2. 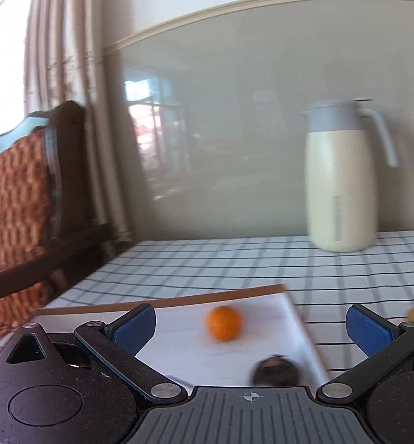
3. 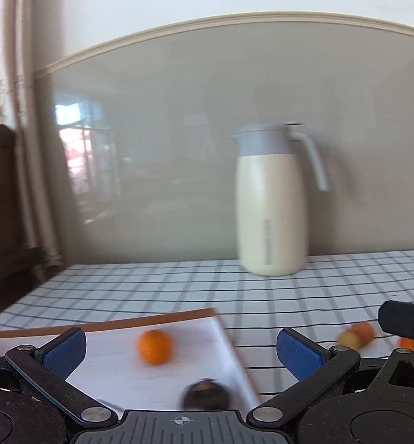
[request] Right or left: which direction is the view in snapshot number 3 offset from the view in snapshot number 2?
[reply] right
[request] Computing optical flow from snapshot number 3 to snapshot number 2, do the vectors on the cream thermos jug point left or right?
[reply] right
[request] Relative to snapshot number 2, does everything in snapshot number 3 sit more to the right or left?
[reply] left
